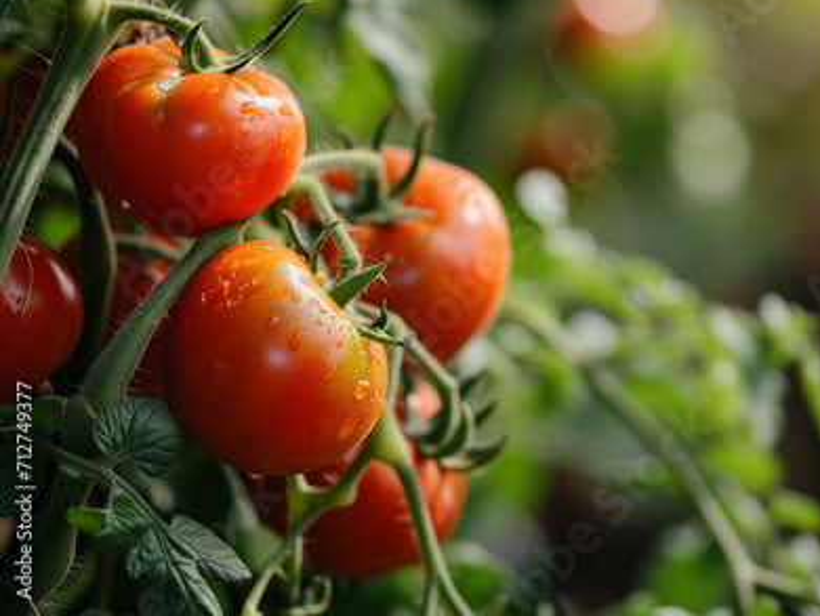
From the image, the width of the red tomato at [270, 364] is estimated at 7 centimetres.
